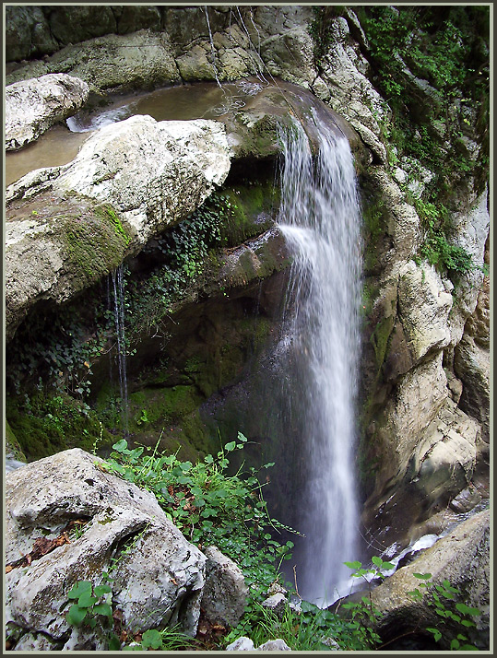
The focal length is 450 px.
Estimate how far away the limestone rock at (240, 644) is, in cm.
260.2
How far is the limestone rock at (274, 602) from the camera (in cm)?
325.0
